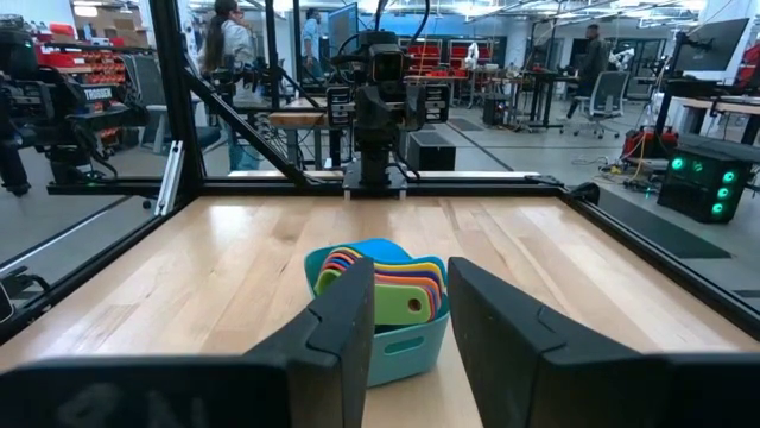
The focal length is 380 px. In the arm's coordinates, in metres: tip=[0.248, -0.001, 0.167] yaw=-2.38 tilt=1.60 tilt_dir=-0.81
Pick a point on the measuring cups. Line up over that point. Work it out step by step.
Measuring cups: pixel (382, 282)
Where the gripper would land: below the image
Gap right in the image ~ -0.008 m
Gap up in the image ~ 0.174 m
Image right, in the arm's axes = (cos(yaw), sin(yaw)) = (cos(-2.38), sin(-2.38)) = (-0.724, -0.690)
Image up, in the arm's axes = (-sin(yaw), cos(yaw)) = (0.690, -0.724)
Move = gap right * image right + gap up * image up = -0.008 * (-0.724, -0.690) + 0.174 * (0.690, -0.724) = (0.126, -0.120) m
Goal = tip + move = (0.248, -0.001) + (0.126, -0.120) = (0.374, -0.121) m
Distance to move = sqrt(0.126**2 + (-0.120)**2) = 0.174 m
Lined up before moving (within 0.02 m)? 0.174 >= 0.02, so no
